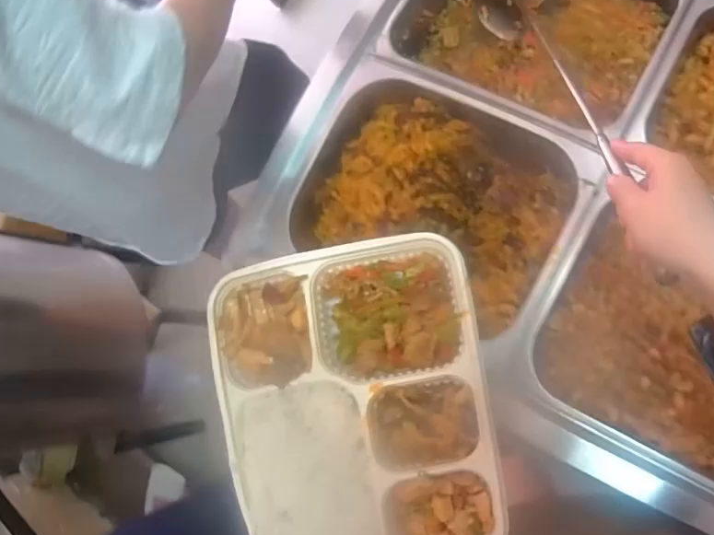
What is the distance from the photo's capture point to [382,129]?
2.169ft

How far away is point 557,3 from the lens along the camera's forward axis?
0.671 m

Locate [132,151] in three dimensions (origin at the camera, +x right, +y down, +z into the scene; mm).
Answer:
(-175, -90, 405)

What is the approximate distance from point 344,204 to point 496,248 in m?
0.189

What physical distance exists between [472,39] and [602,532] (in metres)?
0.632

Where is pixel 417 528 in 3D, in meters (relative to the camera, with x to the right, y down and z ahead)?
(0.037, 0.185, 0.372)

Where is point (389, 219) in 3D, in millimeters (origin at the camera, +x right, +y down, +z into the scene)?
(34, -51, 606)

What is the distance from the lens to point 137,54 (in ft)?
1.195

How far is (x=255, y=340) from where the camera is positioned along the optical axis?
416mm

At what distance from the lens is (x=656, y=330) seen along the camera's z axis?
1.755 ft

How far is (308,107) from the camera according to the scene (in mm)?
683

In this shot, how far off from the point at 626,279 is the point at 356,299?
0.323 metres

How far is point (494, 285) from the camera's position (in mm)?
621

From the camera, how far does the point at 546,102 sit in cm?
60.1

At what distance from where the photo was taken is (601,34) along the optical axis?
0.590m
